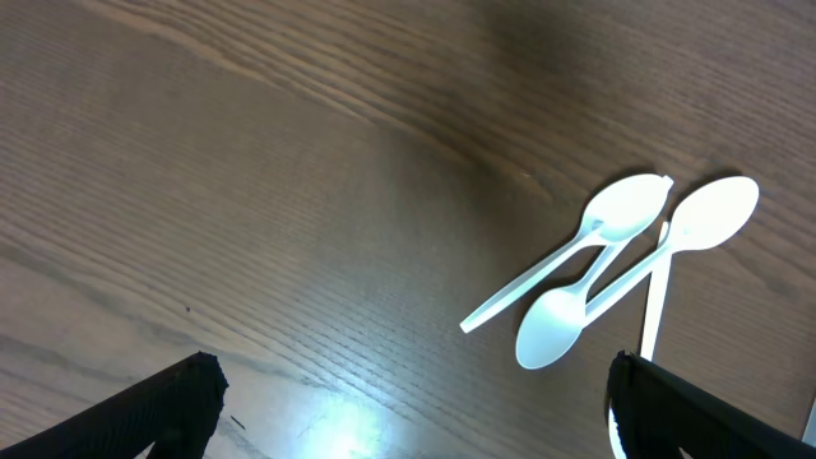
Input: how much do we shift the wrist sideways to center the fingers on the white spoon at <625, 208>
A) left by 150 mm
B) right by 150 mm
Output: B)
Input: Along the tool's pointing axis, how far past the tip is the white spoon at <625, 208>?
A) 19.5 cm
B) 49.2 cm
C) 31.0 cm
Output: A)
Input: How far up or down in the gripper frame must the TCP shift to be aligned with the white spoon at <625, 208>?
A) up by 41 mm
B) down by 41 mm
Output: B)
